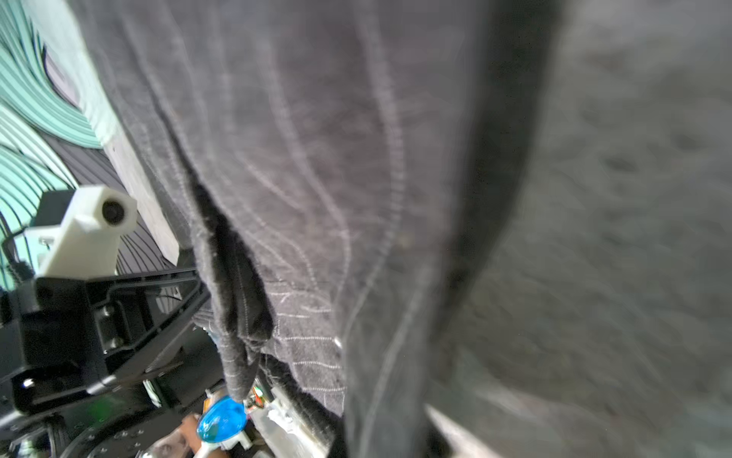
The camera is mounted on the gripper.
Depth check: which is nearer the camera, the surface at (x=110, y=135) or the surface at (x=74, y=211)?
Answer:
the surface at (x=74, y=211)
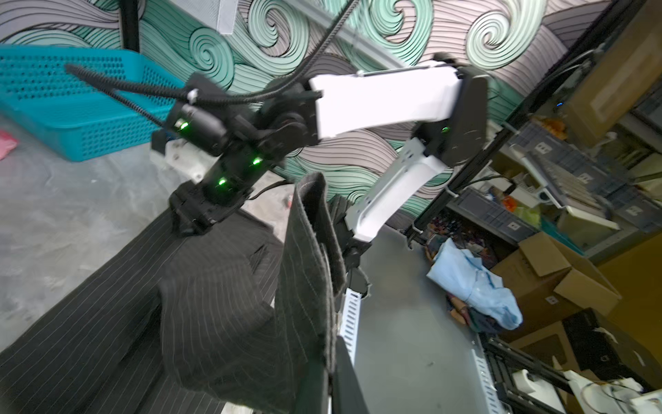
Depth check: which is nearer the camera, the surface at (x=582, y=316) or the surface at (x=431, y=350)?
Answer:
the surface at (x=431, y=350)
